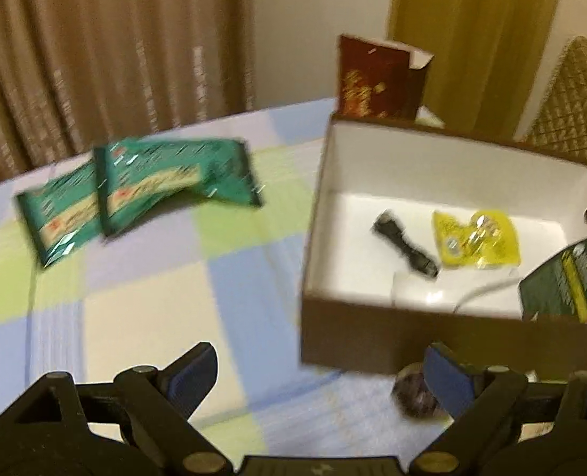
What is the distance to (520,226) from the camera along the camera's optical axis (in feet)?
1.481

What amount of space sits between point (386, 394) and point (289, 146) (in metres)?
0.370

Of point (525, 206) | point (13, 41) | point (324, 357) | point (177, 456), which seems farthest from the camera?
point (13, 41)

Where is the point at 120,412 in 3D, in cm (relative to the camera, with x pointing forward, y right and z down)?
(8.2, -4.2, 4.1)

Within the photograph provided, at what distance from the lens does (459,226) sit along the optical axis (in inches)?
17.08

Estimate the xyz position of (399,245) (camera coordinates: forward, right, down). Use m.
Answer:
(0.416, 0.113, 0.008)

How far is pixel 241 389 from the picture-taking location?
0.320 metres

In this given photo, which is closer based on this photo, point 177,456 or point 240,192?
point 177,456

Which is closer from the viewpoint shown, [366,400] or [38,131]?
[366,400]

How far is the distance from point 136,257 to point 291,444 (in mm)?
257

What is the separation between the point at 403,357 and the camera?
293 millimetres

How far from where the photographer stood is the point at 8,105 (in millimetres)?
997

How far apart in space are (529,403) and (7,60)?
4.169ft

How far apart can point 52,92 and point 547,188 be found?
1.342 metres

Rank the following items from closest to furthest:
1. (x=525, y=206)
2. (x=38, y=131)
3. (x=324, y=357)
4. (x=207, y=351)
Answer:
(x=207, y=351), (x=324, y=357), (x=525, y=206), (x=38, y=131)

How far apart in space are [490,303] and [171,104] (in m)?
1.281

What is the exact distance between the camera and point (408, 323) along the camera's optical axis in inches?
9.99

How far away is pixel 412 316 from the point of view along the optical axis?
24.5 cm

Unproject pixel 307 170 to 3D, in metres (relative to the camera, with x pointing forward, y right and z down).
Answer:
(0.523, 0.018, -0.090)

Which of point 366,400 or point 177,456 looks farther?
point 366,400

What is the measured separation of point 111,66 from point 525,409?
54.35 inches

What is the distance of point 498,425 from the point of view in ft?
0.212

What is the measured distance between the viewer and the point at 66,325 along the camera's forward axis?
353mm
